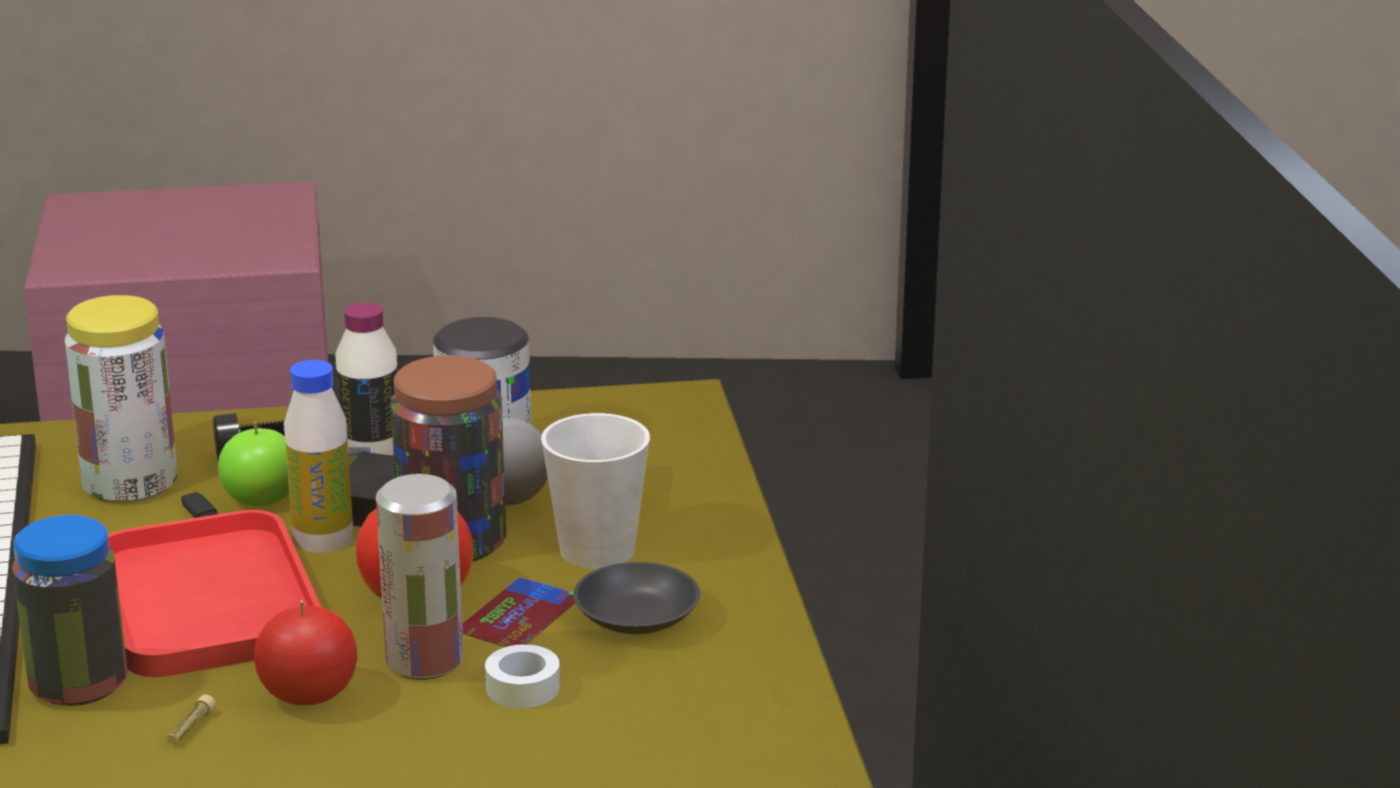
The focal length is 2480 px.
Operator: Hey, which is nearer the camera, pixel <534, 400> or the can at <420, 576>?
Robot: can at <420, 576>
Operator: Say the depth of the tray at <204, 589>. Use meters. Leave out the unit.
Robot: 1.79
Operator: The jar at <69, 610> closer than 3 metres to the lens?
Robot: Yes.
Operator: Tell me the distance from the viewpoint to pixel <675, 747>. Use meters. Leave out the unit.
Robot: 1.61
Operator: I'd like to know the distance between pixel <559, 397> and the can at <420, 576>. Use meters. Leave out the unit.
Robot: 0.46
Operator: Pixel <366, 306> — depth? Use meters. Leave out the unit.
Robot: 1.96
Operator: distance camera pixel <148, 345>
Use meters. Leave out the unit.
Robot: 1.87
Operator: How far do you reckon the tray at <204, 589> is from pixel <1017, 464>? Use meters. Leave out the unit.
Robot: 0.62
